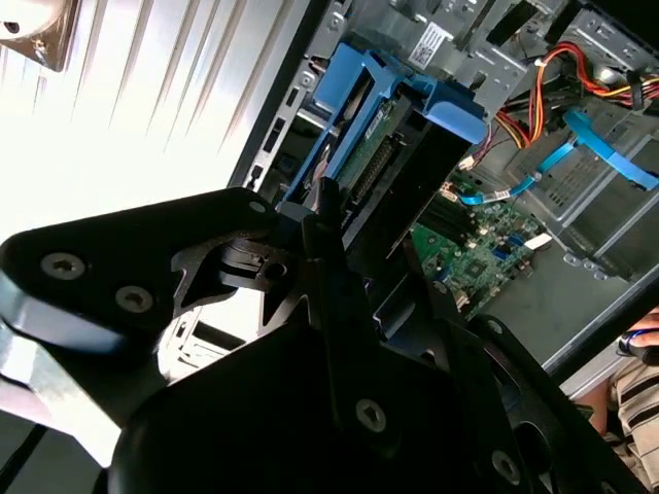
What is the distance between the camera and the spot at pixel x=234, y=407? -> roughly 0.064 metres
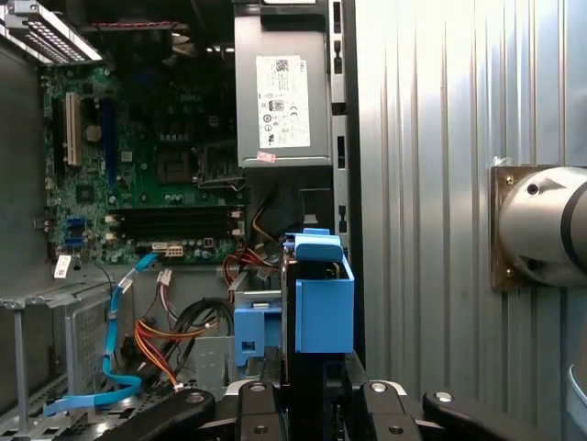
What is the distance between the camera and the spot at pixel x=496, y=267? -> roughly 0.470 metres
